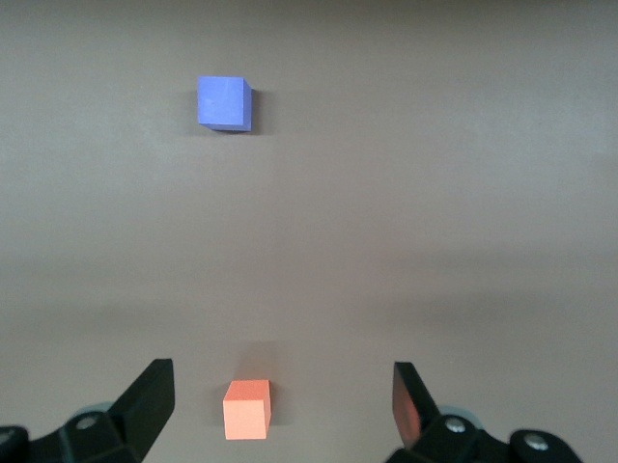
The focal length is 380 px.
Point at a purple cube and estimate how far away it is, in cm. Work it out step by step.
Pixel: (223, 103)
Edge pixels: (197, 104), (252, 104)
Span in the image = 252 - 197 = 55 px
Actual span ≈ 7.4 cm
Depth = focal length * actual span / span in the image = 380 * 7.4 / 55 = 51.1 cm
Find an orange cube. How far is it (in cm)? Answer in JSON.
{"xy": [246, 408], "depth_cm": 54.8}
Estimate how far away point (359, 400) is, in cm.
60.5
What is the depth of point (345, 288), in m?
0.578
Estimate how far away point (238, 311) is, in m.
0.585
